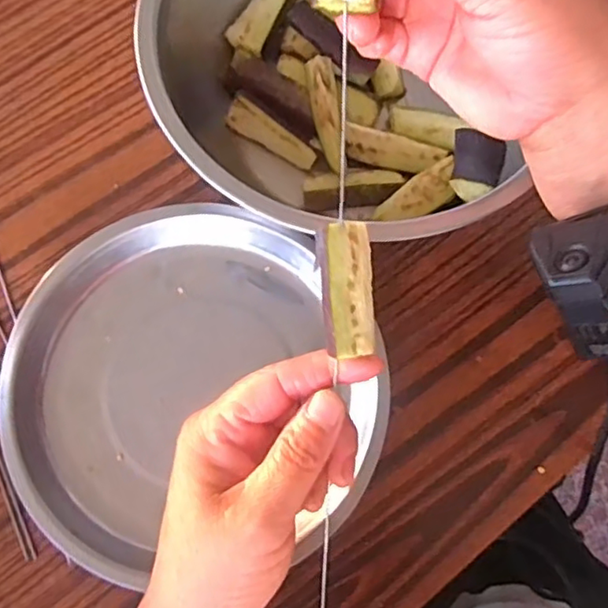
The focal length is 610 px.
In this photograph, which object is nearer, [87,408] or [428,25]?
[428,25]

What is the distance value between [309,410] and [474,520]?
13.4cm

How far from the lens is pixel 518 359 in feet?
1.094

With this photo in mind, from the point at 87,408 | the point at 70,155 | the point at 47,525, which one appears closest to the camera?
the point at 47,525

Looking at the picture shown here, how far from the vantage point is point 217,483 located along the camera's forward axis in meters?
0.230

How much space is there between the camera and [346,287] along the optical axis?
226 millimetres

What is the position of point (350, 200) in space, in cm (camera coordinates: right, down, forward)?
(2.6, -5.8, 34.6)

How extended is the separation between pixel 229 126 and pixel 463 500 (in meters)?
0.242

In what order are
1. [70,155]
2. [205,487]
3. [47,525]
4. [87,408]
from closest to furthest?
[205,487] < [47,525] < [87,408] < [70,155]

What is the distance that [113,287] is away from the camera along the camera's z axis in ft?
1.071

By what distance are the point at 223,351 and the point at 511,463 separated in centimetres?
16.2

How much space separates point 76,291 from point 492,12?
233 mm

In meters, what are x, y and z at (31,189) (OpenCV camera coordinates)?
(-0.154, -0.065, 0.346)

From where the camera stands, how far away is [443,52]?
9.77 inches

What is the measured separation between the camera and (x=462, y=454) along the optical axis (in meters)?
0.321

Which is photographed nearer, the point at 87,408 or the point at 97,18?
the point at 87,408

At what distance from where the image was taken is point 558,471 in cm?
31.9

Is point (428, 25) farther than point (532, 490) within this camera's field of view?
No

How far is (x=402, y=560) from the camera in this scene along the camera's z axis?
0.306 meters

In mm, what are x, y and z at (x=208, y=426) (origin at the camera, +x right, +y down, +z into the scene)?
(-37, 47, 236)

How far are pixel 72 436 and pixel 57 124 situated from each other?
0.181 metres

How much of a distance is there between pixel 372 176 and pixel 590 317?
15.5 cm

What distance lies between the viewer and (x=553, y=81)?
0.213 metres
